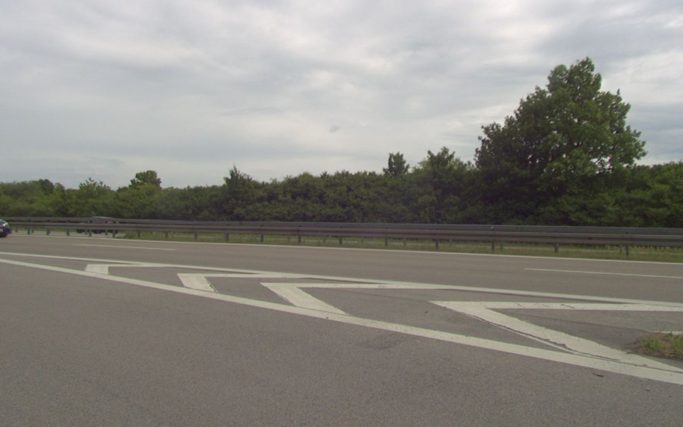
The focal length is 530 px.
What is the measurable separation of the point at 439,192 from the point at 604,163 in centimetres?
1142

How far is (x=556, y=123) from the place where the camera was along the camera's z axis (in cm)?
3551

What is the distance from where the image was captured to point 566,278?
36.0 ft

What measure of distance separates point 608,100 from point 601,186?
5.62 meters

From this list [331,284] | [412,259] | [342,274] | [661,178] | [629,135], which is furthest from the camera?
[629,135]

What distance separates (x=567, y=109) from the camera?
35172mm

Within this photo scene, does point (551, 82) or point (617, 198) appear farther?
point (551, 82)

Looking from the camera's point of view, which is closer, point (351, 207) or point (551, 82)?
point (551, 82)

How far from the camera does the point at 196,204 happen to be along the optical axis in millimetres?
50916

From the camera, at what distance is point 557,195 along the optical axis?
3787 centimetres

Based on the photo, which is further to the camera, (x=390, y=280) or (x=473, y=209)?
(x=473, y=209)

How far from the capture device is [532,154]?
117ft

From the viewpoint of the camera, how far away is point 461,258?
16069 millimetres

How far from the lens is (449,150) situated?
142ft

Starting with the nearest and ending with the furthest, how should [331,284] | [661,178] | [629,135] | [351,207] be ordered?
[331,284] < [661,178] < [629,135] < [351,207]

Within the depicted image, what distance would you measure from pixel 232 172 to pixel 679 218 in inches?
1379

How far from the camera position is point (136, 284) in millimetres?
10170

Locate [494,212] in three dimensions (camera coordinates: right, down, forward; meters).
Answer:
(10.75, -0.05, 37.59)

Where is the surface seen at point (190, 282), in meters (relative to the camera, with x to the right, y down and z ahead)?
(-2.99, 1.32, 10.42)

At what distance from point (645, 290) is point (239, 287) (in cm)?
717

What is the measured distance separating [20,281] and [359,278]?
6.98 meters

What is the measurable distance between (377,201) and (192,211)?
730 inches

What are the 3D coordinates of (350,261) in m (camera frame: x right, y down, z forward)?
(0.24, 1.30, 14.85)
